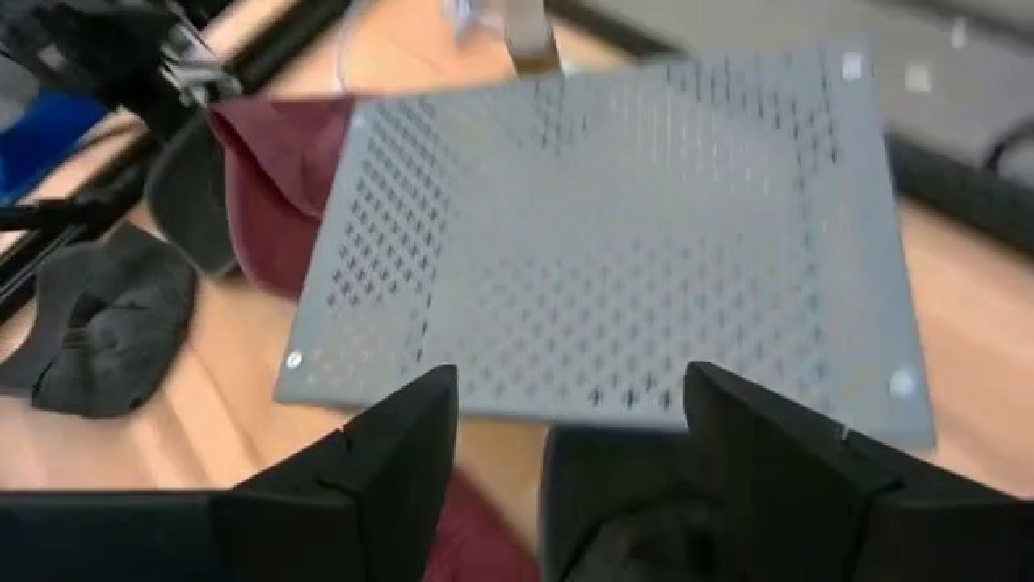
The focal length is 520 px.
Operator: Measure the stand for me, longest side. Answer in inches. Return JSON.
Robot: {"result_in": 12.3}
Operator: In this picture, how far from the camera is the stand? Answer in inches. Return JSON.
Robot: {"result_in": 10.5}
